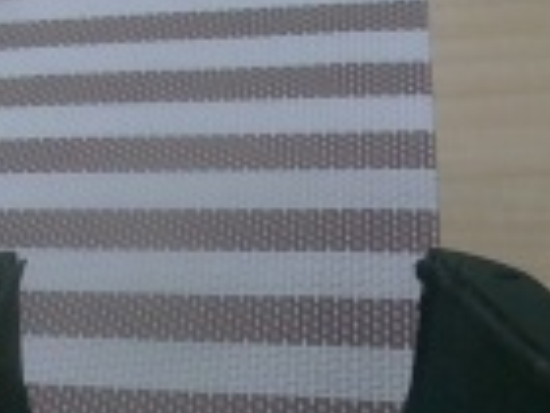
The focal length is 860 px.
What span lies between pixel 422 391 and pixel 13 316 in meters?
0.048

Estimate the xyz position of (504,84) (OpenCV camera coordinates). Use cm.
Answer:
(5.3, -2.8, 21.4)

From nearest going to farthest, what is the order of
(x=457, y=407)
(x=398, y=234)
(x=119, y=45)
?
(x=457, y=407) < (x=398, y=234) < (x=119, y=45)

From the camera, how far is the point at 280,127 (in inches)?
8.32

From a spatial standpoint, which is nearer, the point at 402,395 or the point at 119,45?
the point at 402,395

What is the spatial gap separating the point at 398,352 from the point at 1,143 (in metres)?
0.113

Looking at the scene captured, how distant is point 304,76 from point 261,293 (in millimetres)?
64

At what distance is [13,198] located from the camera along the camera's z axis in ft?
0.669

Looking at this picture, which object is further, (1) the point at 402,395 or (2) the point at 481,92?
(2) the point at 481,92

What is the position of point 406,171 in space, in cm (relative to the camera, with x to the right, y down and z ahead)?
(2.9, -0.8, 20.0)

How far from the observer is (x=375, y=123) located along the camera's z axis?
210 millimetres

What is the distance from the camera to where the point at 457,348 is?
0.093 meters

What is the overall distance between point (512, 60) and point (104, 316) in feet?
0.380

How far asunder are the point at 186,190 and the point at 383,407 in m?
0.069

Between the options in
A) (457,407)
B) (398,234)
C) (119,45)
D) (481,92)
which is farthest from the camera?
(119,45)

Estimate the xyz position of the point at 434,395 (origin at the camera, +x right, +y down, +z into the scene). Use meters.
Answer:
(0.017, 0.021, 0.098)

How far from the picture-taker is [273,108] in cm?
21.5

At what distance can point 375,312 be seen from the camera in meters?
0.179

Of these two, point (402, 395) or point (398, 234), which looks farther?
point (398, 234)

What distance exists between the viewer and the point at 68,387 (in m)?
0.172

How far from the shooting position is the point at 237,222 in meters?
0.195

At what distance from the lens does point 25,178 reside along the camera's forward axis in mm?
208
